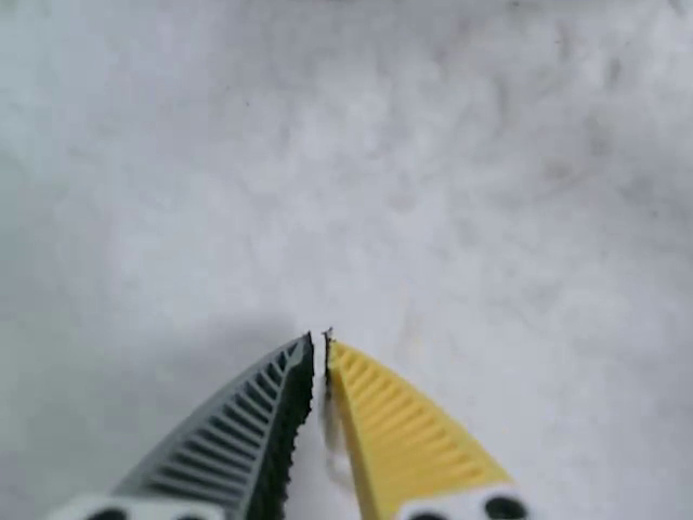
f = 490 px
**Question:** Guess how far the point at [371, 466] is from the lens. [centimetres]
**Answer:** approximately 9.0 cm

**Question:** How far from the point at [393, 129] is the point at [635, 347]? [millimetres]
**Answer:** approximately 94 mm

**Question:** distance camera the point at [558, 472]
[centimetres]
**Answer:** approximately 13.5 cm

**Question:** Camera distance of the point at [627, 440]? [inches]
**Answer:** approximately 5.3 in

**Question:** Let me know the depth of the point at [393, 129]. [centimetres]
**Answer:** approximately 15.1 cm

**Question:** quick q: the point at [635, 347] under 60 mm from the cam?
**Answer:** no

